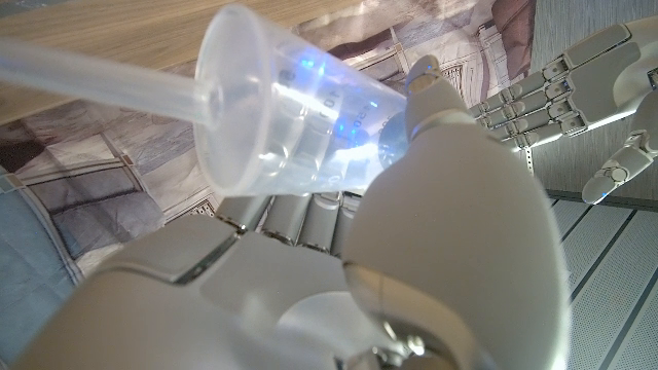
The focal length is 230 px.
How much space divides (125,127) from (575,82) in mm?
725

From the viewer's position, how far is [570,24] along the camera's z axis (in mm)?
1548

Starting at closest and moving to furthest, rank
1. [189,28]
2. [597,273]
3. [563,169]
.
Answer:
[189,28] < [597,273] < [563,169]

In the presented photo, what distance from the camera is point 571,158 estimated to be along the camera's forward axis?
181.0cm

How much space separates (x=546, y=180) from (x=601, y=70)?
2.38m

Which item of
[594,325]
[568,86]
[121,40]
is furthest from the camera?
[594,325]

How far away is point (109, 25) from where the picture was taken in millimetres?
298

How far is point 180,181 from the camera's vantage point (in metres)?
0.52

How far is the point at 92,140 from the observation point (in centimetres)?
45.7

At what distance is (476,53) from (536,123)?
75.0 centimetres

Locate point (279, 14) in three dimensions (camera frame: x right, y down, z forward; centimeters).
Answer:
(-12.3, -37.7, 52.6)

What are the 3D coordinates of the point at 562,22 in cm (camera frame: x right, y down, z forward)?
(157.4, -108.2, 157.4)

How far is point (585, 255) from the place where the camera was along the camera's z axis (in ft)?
4.78

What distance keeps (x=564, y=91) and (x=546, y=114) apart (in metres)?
0.03

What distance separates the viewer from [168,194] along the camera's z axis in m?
0.52

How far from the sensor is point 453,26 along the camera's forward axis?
31.38 inches

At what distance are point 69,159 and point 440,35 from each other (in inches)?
41.06

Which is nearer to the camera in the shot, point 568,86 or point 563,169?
point 568,86

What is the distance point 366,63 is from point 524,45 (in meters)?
0.72

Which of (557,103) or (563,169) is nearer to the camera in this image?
(557,103)

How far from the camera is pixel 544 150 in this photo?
1.92 meters

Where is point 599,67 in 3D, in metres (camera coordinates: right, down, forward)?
(0.284, -0.124, 0.245)
